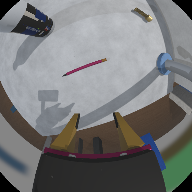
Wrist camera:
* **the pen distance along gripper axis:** 14 centimeters.
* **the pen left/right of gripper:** Left.
